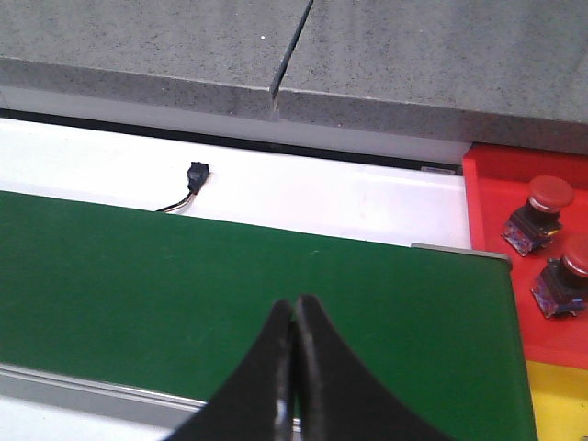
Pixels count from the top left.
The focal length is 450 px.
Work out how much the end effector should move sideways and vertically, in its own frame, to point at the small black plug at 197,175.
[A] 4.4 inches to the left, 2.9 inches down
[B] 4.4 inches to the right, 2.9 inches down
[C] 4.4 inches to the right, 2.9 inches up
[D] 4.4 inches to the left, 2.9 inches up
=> A
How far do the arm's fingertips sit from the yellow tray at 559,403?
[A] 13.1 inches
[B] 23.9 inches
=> A
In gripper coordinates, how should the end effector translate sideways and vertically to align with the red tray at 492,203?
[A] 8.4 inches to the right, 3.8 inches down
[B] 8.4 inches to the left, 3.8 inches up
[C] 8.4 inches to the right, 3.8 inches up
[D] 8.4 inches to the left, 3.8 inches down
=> A
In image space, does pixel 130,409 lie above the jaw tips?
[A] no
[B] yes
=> A
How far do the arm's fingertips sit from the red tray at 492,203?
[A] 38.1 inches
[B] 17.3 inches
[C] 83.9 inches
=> B
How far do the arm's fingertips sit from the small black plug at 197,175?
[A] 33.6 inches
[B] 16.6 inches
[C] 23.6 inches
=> B
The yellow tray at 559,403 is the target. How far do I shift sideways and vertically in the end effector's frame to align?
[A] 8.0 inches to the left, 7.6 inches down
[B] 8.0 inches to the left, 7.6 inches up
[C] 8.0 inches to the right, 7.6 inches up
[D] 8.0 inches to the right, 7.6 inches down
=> D
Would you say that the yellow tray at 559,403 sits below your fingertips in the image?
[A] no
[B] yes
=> B
